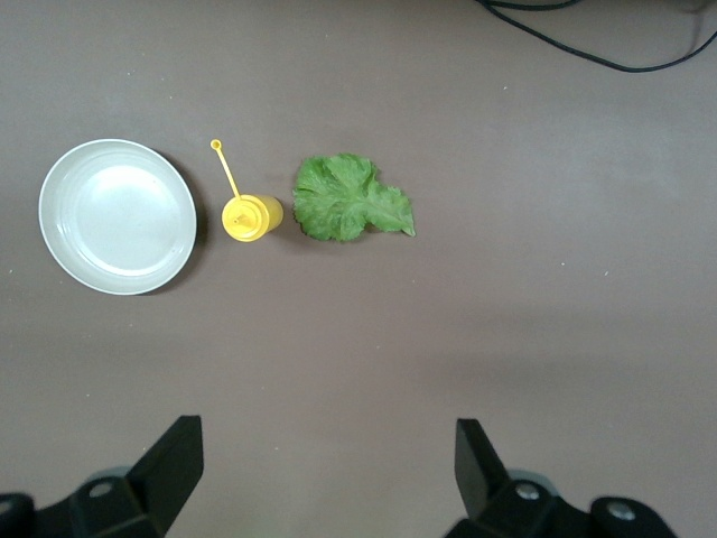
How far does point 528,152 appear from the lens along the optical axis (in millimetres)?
577

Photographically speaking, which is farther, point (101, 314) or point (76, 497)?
point (101, 314)

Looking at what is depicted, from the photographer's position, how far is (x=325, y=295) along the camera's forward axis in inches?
23.59

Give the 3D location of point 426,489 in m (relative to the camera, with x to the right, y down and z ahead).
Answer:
(0.098, 0.329, 0.649)

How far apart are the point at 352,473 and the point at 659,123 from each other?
65.1cm

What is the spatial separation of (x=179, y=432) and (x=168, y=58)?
0.55 meters

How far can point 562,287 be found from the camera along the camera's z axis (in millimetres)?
606

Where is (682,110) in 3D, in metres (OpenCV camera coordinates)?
(0.430, -0.215, 0.574)

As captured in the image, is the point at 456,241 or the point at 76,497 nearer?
the point at 76,497

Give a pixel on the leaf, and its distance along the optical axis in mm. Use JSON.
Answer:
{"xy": [346, 198], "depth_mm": 569}

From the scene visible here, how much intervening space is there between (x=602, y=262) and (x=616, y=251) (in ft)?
0.08

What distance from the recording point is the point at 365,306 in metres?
0.60

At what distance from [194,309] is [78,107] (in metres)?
0.30

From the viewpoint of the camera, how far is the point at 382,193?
57.2 cm

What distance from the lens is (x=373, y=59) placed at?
0.55 metres

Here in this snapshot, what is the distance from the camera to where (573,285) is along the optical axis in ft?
1.99

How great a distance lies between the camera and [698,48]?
561 mm

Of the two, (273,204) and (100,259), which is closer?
(273,204)
